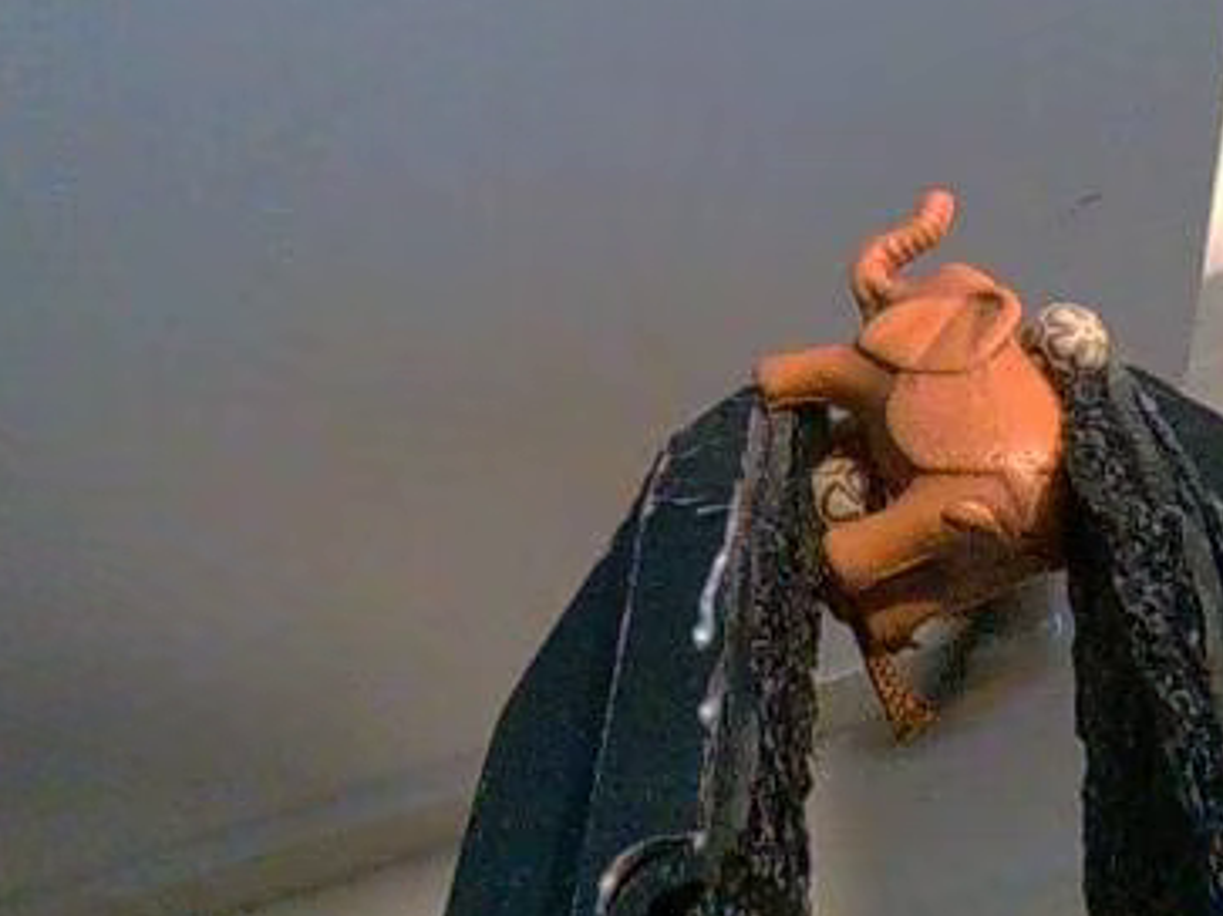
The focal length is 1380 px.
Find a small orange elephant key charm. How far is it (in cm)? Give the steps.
Location: (938, 483)
Edges: (792, 353), (1048, 568)
Size in the image = √((1048 − 792)² + (568 − 353)²) = 334 px
Physical size ≈ 2.6 cm
Depth = focal length × physical size / size in the image = 1380 × 2.6 / 334 = 10.7 cm
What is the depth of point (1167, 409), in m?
0.097
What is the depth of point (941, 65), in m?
0.318
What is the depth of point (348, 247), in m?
0.326
